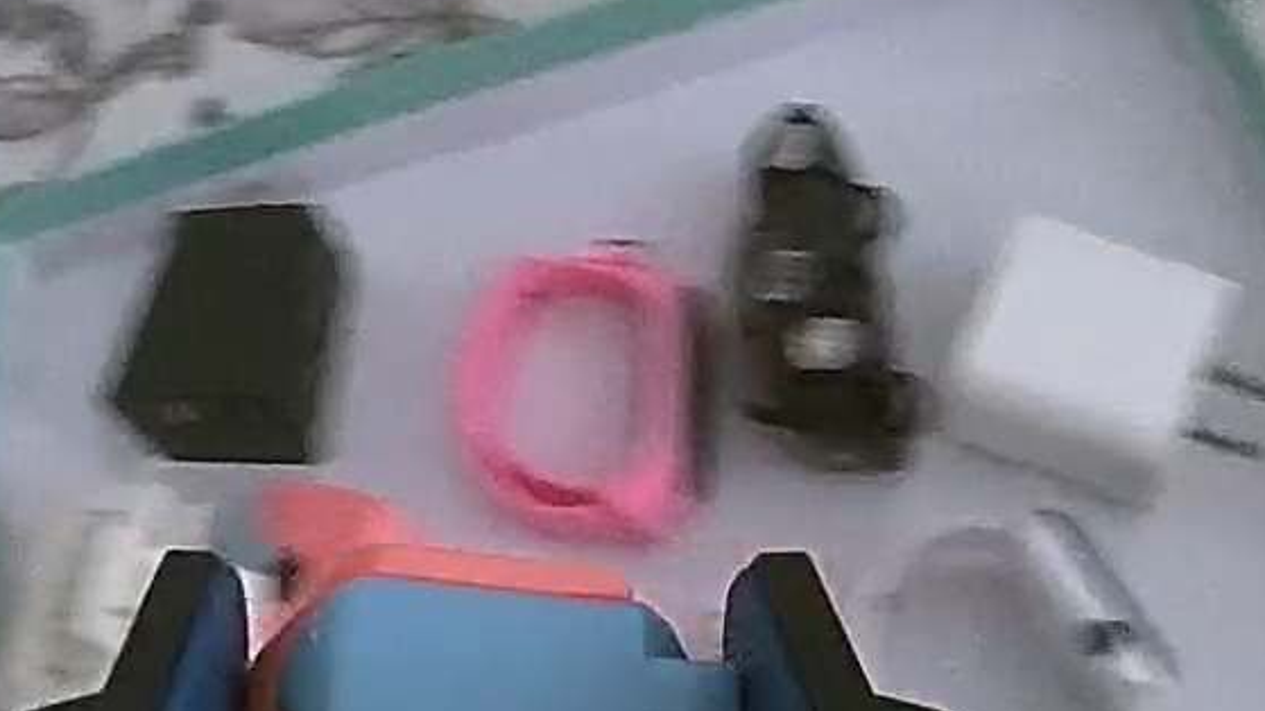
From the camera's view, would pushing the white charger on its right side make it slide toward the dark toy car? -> Yes
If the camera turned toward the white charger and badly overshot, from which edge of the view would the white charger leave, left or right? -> Left
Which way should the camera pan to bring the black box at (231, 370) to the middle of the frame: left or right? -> Left
